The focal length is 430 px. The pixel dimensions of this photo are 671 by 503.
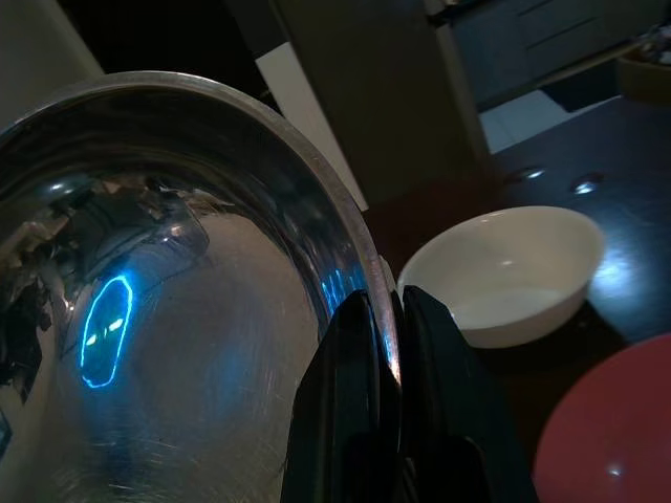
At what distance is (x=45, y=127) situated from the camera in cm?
13.4

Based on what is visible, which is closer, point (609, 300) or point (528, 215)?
point (609, 300)

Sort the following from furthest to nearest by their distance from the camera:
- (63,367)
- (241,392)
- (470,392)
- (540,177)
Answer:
(540,177) > (63,367) > (241,392) > (470,392)

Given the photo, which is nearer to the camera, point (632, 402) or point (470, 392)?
point (470, 392)

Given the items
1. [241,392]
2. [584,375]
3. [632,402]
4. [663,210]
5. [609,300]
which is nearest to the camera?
[241,392]

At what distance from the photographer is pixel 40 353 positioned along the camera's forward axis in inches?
5.93

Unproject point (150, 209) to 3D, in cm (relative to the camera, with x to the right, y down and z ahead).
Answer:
(-6.6, -1.4, 15.2)

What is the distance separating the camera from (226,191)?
0.139 metres

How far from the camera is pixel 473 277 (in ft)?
1.289

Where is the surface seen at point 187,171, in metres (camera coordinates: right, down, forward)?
(-0.050, -0.025, 0.142)

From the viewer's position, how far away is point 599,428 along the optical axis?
225 mm

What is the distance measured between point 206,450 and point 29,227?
100 millimetres

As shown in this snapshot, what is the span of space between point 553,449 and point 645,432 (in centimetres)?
4.7

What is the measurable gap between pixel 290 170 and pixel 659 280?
0.318 metres

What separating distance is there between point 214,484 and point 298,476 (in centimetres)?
7.4

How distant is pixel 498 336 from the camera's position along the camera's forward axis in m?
0.285

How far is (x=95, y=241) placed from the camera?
0.511 feet

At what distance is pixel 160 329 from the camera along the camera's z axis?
145 mm

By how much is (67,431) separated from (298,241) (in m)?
0.105

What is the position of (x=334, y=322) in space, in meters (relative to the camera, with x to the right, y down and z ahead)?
(0.000, 0.015, 0.084)

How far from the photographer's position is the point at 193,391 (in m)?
0.133

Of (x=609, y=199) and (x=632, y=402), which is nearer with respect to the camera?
(x=632, y=402)

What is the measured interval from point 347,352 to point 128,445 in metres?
0.103
